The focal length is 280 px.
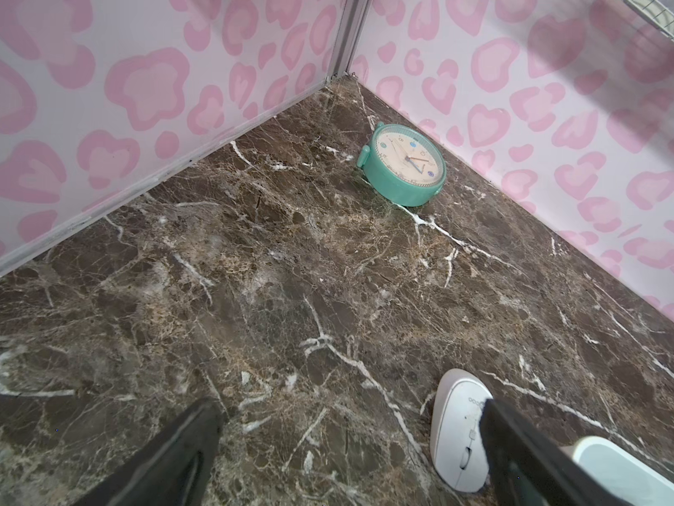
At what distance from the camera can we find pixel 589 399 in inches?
13.44

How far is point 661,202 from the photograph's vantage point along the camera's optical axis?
0.41 m

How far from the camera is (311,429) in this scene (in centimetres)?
24.3

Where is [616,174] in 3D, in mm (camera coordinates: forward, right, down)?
(423, 441, -115)

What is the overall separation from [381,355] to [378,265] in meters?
0.10

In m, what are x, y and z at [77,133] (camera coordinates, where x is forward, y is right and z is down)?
(0.271, -0.238, -0.103)

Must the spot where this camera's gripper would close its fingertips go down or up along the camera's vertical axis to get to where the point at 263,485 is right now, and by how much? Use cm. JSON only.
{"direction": "down", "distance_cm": 11.4}

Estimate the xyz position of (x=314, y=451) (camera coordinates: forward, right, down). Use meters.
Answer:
(0.236, -0.018, 0.154)

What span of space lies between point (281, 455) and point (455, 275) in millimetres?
280

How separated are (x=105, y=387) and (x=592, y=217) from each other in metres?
0.69

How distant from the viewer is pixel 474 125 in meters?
0.49

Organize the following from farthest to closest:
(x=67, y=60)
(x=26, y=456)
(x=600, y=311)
(x=600, y=311), (x=67, y=60), (x=26, y=456)

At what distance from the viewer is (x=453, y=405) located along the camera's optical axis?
0.26 m

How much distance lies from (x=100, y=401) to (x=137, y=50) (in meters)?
0.28

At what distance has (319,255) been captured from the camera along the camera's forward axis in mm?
329

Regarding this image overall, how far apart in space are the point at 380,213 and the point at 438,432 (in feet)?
0.81

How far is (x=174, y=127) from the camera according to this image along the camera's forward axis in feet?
1.15

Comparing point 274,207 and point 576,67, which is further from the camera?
point 576,67

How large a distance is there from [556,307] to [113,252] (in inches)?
21.60

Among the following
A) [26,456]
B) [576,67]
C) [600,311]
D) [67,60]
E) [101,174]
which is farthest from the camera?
[600,311]

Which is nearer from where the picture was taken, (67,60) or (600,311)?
(67,60)

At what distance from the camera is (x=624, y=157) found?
1.334ft

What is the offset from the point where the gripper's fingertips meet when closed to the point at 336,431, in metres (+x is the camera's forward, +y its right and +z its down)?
(0.152, -0.004, 0.096)

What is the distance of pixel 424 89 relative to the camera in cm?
49.9

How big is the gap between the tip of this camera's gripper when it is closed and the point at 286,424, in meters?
0.17

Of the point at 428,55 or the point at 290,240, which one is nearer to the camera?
the point at 290,240

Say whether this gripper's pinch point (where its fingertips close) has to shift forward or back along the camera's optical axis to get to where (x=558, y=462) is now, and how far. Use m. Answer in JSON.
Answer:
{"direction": "back", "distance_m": 0.029}
